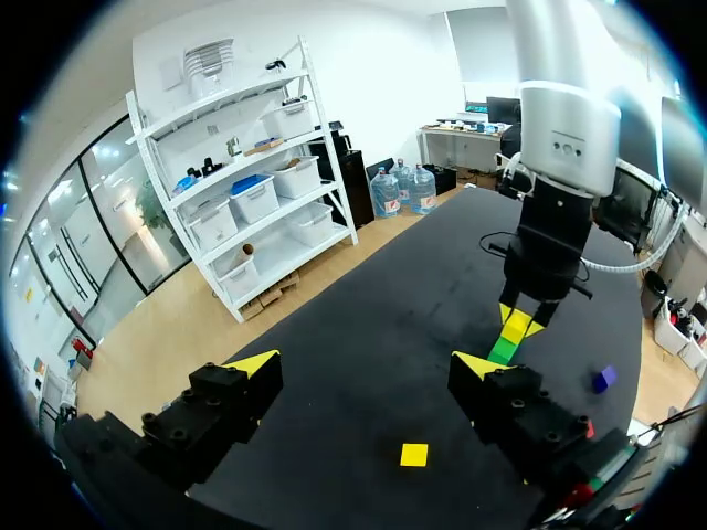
Query: Which of the two, the spot at pixel 424,221 or the spot at pixel 391,314, is further from the camera? Return JSON.
Result: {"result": "spot at pixel 424,221"}
Query: Along the viewing direction, how far away is the spot at pixel 254,278 (metres)? Return JSON.
Result: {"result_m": 1.44}
Query: depth from camera for the spot at pixel 191,350
I need it in metres. Return JSON.
Result: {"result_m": 1.32}
Query: i need the depth for the spot at pixel 310,173
I need it in metres. Return JSON.
Result: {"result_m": 1.45}
Query: Compare the depth of the spot at pixel 238,184 and the spot at pixel 178,222. Which is farther? Return JSON.
Result: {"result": "spot at pixel 238,184"}
